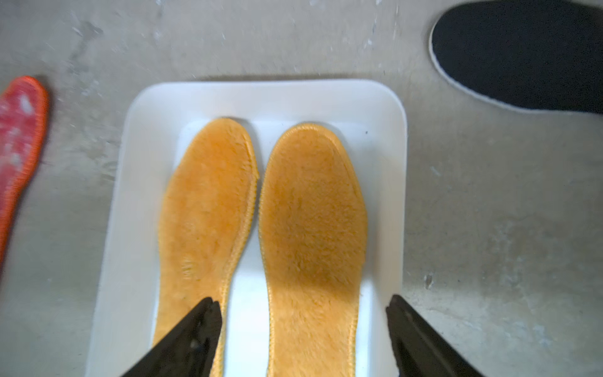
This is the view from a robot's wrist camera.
In the gripper frame, the vertical correction needed to align with the black insole located at (520, 50) is 10.2 cm up.
To land the fingertips on the fleecy yellow insole located at (312, 211), translate the gripper 0.8 cm right, 0.6 cm up and 6.6 cm forward.
Measured sideways from the fingers, the position of the black insole located at (520, 50) is 15.5 cm right.
The estimated depth of the black insole located at (520, 50) from the camera is 15.0 cm.
